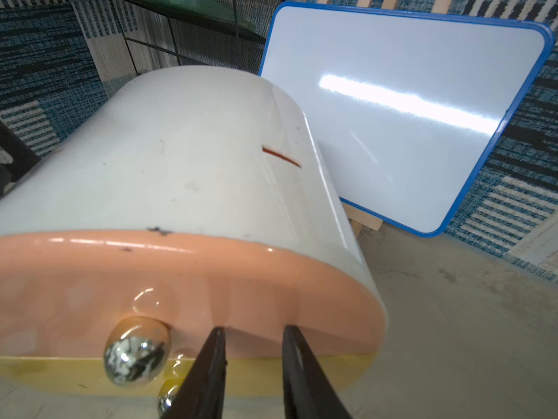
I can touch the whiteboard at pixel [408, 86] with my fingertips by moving 6.9 inches to the right, 3.3 inches up and 9.5 inches forward.
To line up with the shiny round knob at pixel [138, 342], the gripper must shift left.
